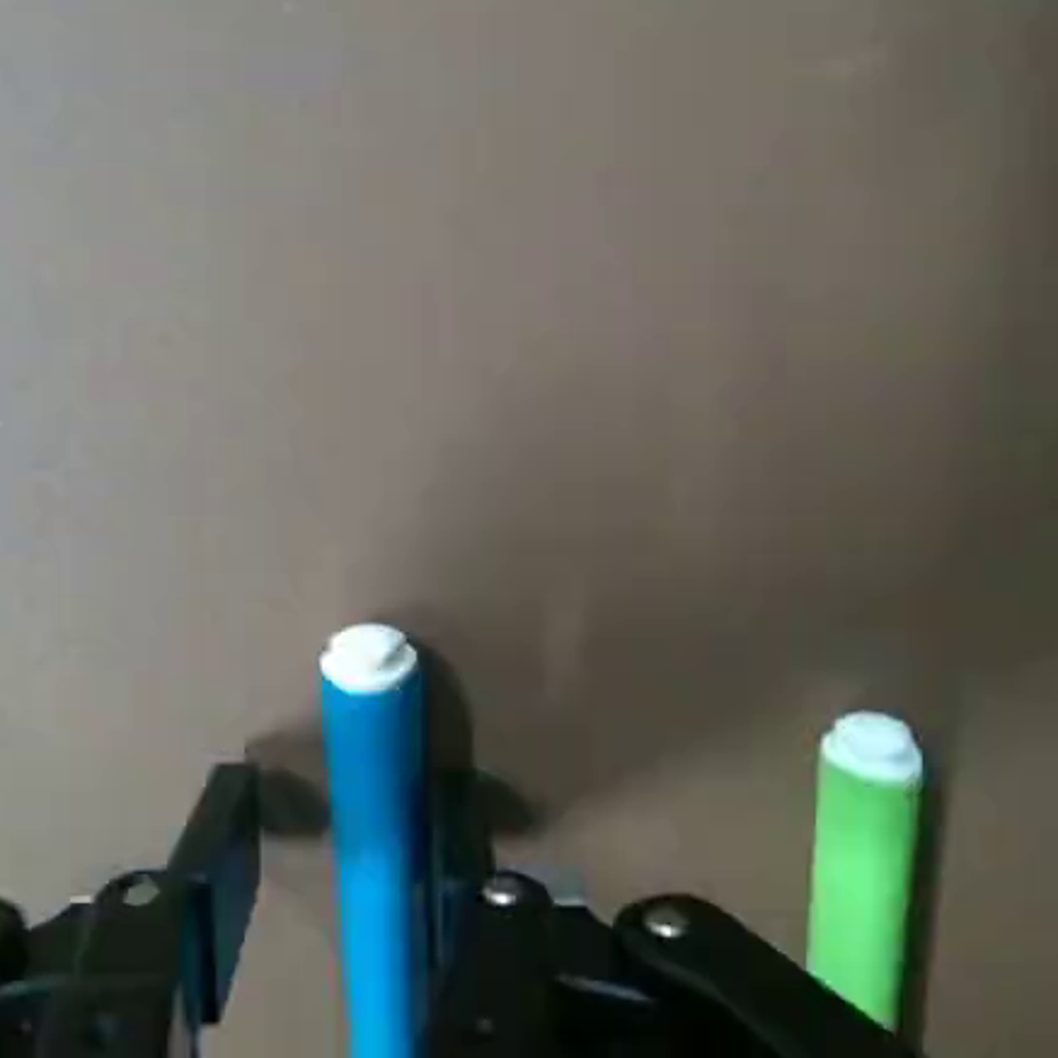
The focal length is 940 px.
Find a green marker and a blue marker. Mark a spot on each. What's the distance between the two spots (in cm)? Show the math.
Green marker: at (870, 865), depth ≈ 15.1 cm
Blue marker: at (374, 814), depth ≈ 14.6 cm
Offset in the image plane ≈ 8.1 cm
Depth offset = 15.1 − 14.6 = 0.5 cm
Total distance = √(offset in the image plane² + depth offset²) = √(8.1² + 0.5²) = 8.1 cm
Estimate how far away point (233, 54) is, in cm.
12.8
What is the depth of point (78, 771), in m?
0.157
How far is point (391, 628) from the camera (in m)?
0.150
